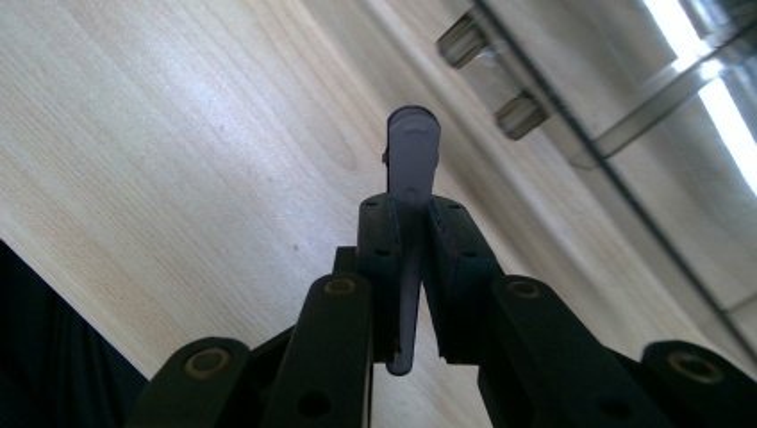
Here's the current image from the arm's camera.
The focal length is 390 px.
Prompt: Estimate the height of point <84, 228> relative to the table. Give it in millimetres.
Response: About 0mm

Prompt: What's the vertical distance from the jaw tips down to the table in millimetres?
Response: About 44mm

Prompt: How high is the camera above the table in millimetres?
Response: About 154mm

